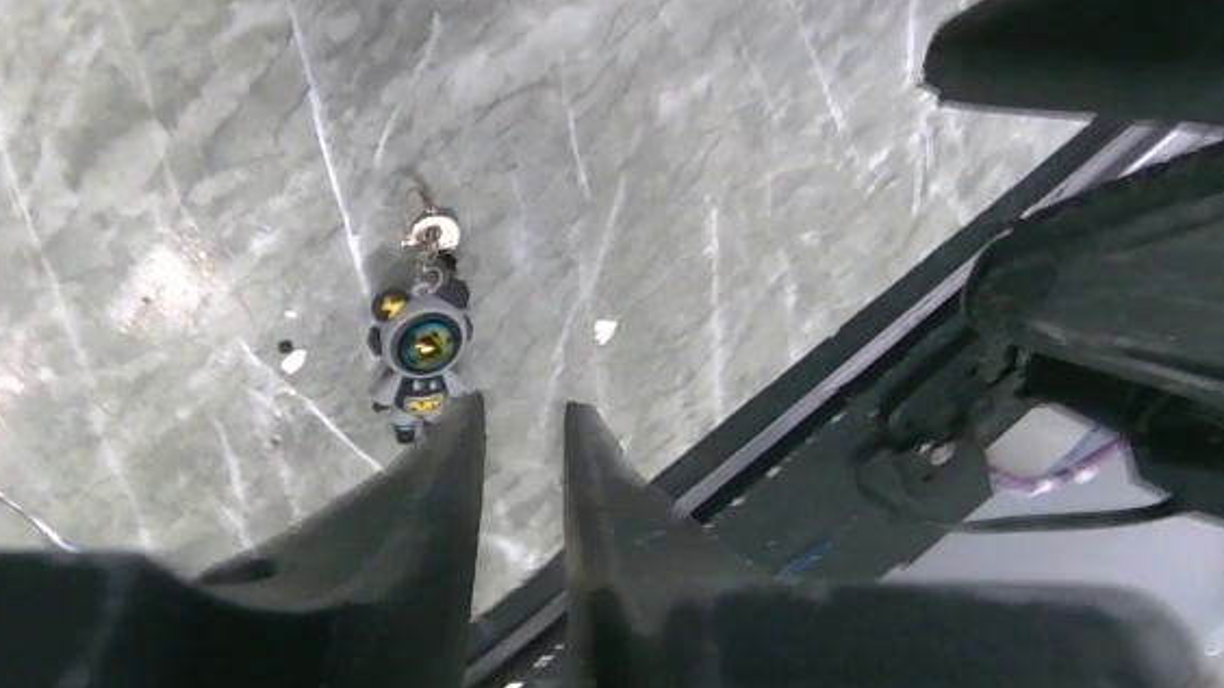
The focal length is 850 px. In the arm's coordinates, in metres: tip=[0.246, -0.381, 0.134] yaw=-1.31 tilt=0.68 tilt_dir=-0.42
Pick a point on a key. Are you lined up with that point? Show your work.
Key: at (417, 350)
Spot straight below the gripper: (354, 240)
Gap right in the picture ≈ 0.012 m
Gap up in the picture ≈ -0.029 m
Picture right, in the arm's axes = (cos(yaw), sin(yaw)) = (cos(-1.31), sin(-1.31)) = (0.258, -0.966)
Picture up, in the arm's axes = (-sin(yaw), cos(yaw)) = (0.966, 0.258)
Move = gap right × picture right + gap up × picture up = 0.012 × (0.258, -0.966) + (-0.029) × (0.966, 0.258) = (-0.025, -0.019) m
Goal = tip + move = (0.246, -0.381) + (-0.025, -0.019) = (0.221, -0.400) m
Length of the move = √((-0.025)² + (-0.019)²) = 0.031 m
Lined up (within 0.02 m)? 0.031 ≥ 0.02, so no
